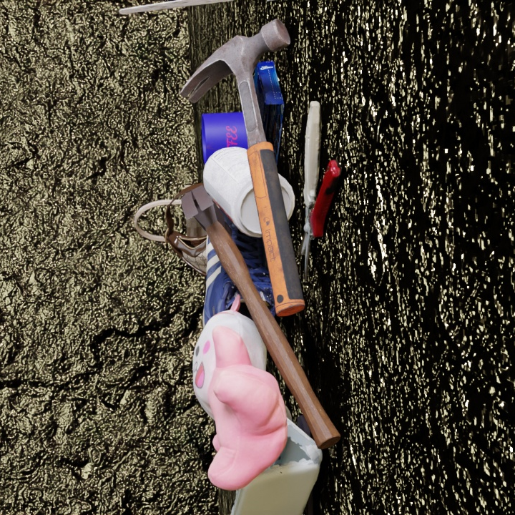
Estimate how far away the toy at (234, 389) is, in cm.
69.5
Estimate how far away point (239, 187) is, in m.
0.759
